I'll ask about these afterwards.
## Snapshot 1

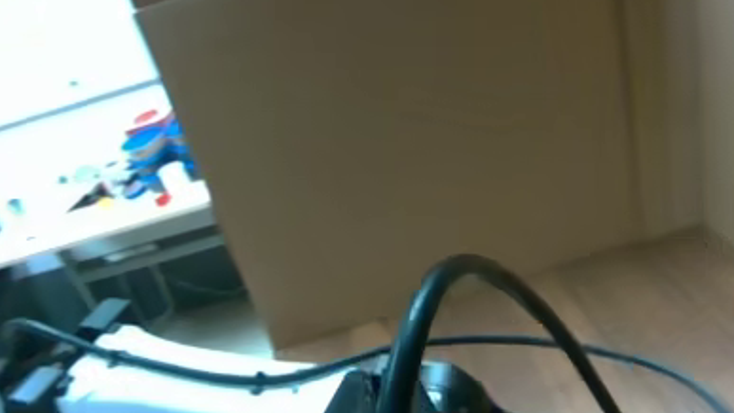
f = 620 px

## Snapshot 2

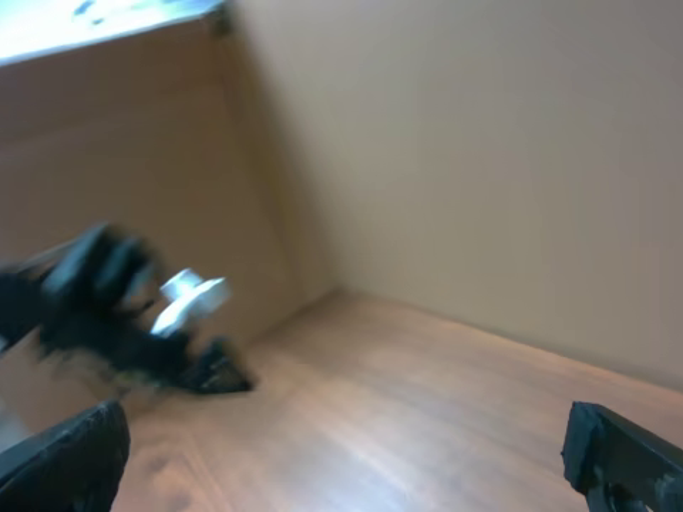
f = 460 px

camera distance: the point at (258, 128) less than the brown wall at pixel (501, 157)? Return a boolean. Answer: False
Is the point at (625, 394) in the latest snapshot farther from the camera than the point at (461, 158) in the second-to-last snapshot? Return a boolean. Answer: False
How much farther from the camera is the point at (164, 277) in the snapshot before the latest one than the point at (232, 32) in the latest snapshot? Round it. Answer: 159 cm.
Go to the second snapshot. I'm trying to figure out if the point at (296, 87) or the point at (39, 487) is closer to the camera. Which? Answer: The point at (39, 487).
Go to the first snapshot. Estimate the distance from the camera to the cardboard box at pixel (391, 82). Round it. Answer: Approximately 91 cm.
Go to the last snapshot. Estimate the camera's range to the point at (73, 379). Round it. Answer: Approximately 95 cm.
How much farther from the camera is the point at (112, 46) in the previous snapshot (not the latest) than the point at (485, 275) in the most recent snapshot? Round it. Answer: 138 cm.
